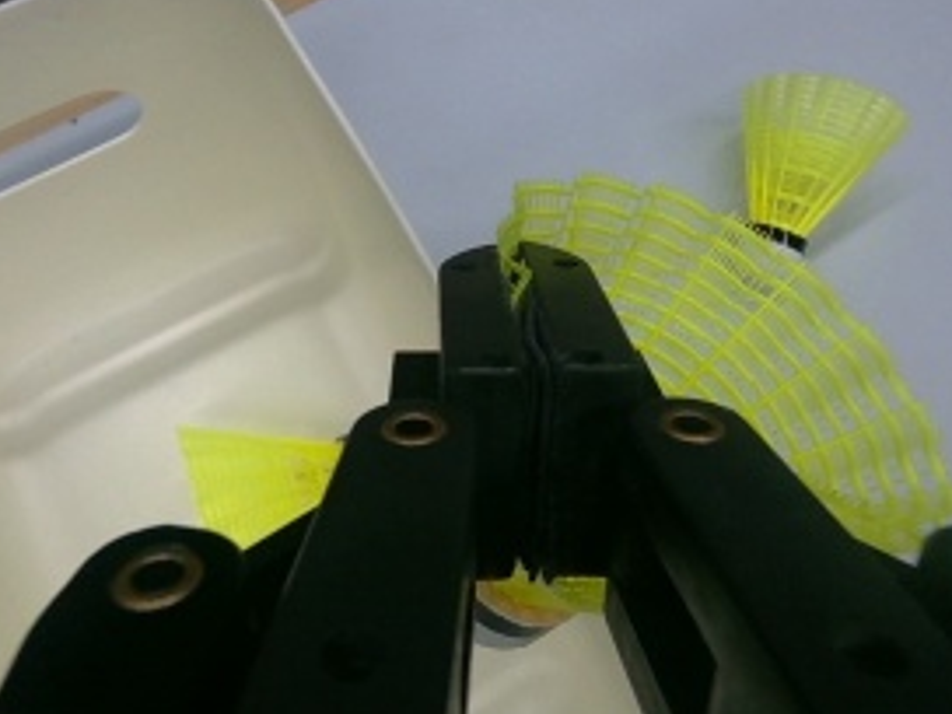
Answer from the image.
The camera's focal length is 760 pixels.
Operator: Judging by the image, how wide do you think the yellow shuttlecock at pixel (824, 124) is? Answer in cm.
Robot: Approx. 5.5 cm.
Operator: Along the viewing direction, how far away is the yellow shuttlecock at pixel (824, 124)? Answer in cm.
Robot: Approx. 29.2 cm.
